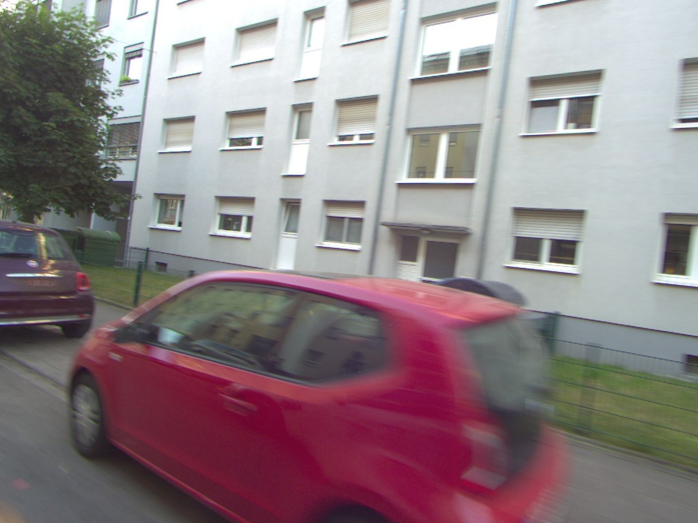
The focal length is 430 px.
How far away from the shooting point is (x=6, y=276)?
5264mm

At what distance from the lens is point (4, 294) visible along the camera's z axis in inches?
205

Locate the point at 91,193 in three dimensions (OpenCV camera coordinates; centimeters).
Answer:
(-733, -186, 1270)

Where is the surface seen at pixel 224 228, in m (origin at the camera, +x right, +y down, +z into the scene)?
(-4.36, -1.11, 15.47)

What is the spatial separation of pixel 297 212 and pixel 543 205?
729cm

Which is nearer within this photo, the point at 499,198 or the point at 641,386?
the point at 641,386

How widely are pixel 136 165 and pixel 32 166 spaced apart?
21.2ft

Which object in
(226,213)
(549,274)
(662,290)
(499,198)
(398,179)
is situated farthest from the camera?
(226,213)

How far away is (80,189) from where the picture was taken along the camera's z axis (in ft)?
41.6

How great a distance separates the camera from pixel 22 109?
11.4 m

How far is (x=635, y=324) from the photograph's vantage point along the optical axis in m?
8.02

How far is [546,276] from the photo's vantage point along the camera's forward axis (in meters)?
8.96

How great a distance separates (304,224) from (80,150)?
606 cm

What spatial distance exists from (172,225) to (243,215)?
3940 mm

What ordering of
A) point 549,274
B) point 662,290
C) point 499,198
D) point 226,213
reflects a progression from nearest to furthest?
1. point 662,290
2. point 549,274
3. point 499,198
4. point 226,213

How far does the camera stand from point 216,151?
50.1ft

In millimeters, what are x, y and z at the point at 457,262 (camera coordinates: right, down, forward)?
(2602, 29, 10139)

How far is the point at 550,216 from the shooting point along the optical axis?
30.2ft

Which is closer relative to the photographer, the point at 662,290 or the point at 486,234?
the point at 662,290

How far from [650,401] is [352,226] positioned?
8113 millimetres

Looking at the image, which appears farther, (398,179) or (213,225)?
(213,225)

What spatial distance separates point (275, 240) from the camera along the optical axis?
530 inches

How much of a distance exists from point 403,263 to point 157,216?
11.0 m
